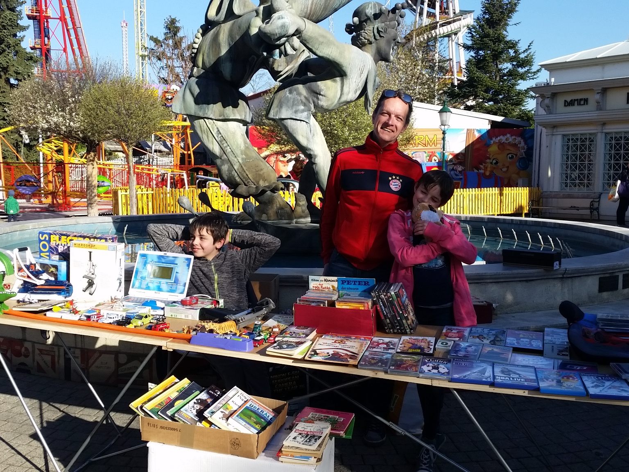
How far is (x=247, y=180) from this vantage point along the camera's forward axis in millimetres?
6887

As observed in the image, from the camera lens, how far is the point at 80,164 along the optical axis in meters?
23.8

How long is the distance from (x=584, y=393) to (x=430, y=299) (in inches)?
43.4

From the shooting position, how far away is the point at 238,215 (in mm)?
7227

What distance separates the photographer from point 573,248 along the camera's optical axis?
9242 mm

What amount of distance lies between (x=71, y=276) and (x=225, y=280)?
35.9 inches

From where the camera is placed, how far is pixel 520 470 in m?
3.22

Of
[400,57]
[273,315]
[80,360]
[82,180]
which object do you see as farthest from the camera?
[400,57]

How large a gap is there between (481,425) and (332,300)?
1607 millimetres

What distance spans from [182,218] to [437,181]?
28.2 feet

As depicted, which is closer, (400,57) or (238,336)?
(238,336)

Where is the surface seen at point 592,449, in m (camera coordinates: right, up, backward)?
(1.68, -1.29, -3.48)

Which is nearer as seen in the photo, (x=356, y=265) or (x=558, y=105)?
(x=356, y=265)

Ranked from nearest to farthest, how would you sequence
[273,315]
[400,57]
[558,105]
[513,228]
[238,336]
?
1. [238,336]
2. [273,315]
3. [513,228]
4. [558,105]
5. [400,57]

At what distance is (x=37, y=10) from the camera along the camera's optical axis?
42.1 metres

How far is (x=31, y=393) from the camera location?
4.33 meters

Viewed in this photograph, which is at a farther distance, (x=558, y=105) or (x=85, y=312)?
(x=558, y=105)

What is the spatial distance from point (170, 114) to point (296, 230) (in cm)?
1948

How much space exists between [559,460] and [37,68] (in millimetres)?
37615

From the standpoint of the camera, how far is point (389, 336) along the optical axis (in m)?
2.92

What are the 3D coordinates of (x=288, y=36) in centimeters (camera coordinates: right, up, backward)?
(-24, 184, -532)

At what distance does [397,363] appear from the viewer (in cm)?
253

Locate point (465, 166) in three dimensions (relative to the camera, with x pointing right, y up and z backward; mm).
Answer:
(7108, 3280, -27047)
